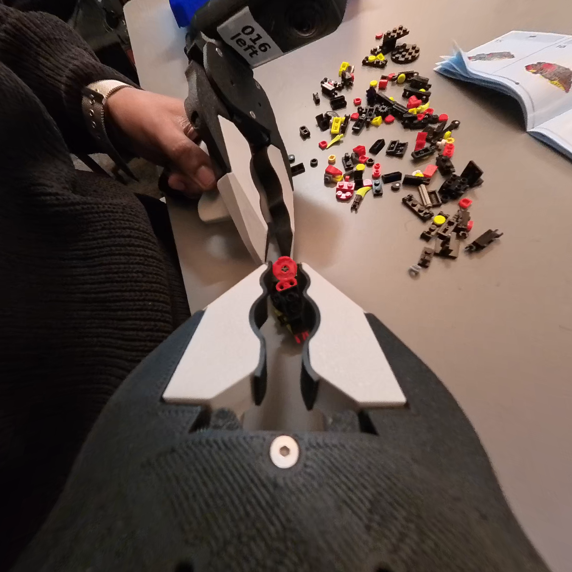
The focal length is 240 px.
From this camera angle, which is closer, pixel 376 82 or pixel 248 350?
pixel 248 350

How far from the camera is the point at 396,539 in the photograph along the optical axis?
1.55 inches

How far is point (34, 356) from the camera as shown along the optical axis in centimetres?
12.8

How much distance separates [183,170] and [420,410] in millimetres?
214

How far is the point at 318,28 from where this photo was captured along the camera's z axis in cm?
15.9

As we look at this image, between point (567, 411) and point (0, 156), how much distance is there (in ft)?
1.205

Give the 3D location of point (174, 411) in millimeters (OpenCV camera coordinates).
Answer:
(-28, 32, 61)

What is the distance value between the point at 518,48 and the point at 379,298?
30.6 centimetres

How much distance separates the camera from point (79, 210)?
0.524ft

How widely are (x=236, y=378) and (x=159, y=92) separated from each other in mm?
447

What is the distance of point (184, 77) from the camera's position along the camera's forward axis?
0.352m

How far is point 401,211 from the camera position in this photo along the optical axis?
0.211m

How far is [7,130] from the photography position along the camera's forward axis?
0.478 feet

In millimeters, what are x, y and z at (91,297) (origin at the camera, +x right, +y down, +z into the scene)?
(-123, 7, 152)

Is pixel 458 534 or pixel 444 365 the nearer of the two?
pixel 458 534

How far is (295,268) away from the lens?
15.2 cm

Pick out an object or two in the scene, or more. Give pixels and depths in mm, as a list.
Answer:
- open instruction booklet (526, 77): 217 mm
- assembly (289, 306): 162 mm

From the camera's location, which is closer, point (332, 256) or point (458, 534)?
point (458, 534)
